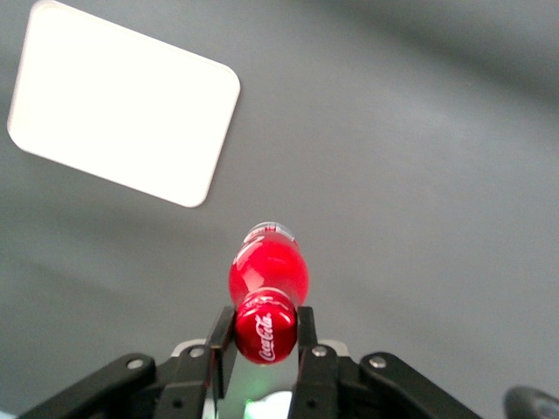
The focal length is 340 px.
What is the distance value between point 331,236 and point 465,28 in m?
0.43

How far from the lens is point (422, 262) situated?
65.2 cm

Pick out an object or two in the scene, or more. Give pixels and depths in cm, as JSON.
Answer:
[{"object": "coke bottle", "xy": [268, 278], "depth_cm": 17.4}, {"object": "tray", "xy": [122, 116], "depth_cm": 59.2}]

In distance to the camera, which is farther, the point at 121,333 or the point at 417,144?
the point at 121,333

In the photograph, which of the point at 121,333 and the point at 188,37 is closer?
the point at 188,37

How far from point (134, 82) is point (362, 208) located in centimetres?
46.3

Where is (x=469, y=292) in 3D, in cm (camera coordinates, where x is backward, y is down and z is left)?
(-66.4, 16.5, -37.0)

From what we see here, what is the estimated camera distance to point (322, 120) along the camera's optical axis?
600mm

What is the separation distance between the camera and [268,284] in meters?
0.17

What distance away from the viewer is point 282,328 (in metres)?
0.13

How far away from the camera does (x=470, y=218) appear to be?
2.088 ft

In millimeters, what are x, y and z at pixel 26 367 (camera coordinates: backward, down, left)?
(-679, 320, 522)

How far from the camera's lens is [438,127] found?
1.984 feet

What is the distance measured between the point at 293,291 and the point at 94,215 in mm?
577

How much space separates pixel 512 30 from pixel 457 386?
69.4 centimetres

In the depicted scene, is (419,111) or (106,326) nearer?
(419,111)

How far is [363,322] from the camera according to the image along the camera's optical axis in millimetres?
674

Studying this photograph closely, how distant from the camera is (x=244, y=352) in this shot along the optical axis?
0.14 metres
